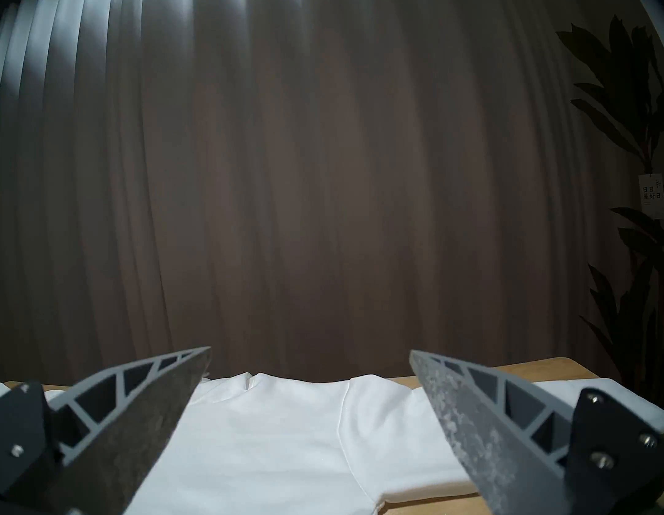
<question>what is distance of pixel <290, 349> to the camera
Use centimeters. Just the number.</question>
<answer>108.6</answer>
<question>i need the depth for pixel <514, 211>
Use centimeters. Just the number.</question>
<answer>97.2</answer>
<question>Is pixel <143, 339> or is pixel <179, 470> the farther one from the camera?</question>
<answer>pixel <143, 339></answer>
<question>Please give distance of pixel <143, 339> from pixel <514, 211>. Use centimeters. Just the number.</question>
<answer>143.0</answer>
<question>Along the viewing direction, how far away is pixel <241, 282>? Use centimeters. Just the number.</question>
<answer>106.0</answer>
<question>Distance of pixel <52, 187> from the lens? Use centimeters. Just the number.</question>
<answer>107.0</answer>
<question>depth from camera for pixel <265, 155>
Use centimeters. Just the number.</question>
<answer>105.0</answer>
